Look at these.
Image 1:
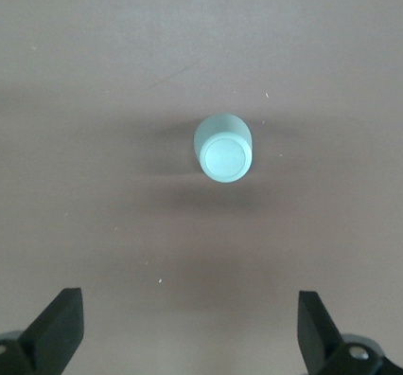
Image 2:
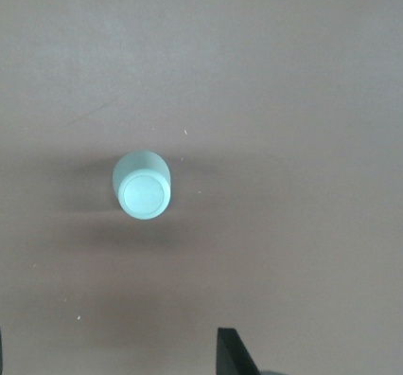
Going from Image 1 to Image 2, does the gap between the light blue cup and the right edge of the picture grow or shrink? grow
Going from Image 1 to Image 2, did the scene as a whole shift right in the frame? no
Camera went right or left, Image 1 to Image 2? right
